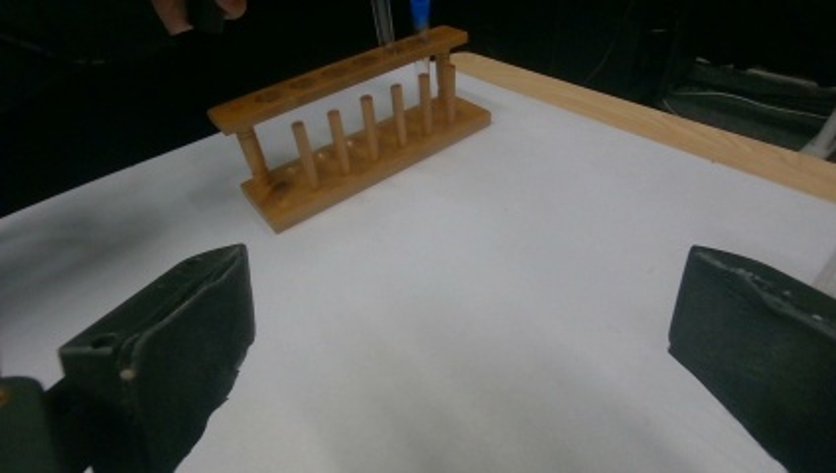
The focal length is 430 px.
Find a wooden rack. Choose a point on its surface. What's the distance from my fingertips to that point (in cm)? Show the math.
Where the fingertips would meet: pixel (451, 260), depth ≈ 11.2 cm
Wooden rack: pixel (290, 192), depth ≈ 35.5 cm
Ahead = object depth - fingertip depth = 35.5 - 11.2 = 24.3 cm
Right of the fingertips ≈ -11.3 cm
Down from the fingertips ≈ -4.3 cm
Total distance = sqrt(ahead^2 + right^2 + down^2) = sqrt(24.3^2 + (-11.3)^2 + (-4.3)^2) = 27.1 cm
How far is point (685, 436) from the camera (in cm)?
20.4
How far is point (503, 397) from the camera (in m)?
0.226
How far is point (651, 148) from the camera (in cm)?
38.3
